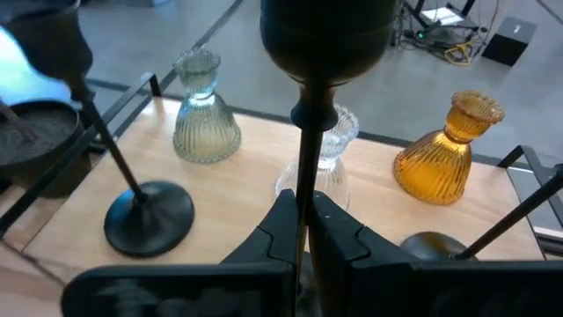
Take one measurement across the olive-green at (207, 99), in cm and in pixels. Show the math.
Actual size: about 10.3 cm
Opposite edges: (207, 50), (207, 163)
Apparent size = 163 - 50 = 113 px
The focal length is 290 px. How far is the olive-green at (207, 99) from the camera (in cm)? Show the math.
Distance = focal length * actual size / apparent size = 290 * 10.3 / 113 = 26.4 cm
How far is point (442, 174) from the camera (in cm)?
25.6
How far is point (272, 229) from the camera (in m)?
0.07
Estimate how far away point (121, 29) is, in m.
2.46
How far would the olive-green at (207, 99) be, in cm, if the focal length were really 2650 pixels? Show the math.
Distance = focal length * actual size / apparent size = 2650 * 10.3 / 113 = 241.5 cm
